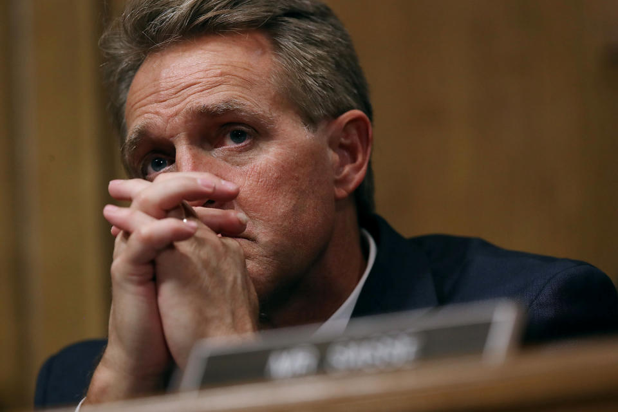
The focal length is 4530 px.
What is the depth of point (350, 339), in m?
2.270
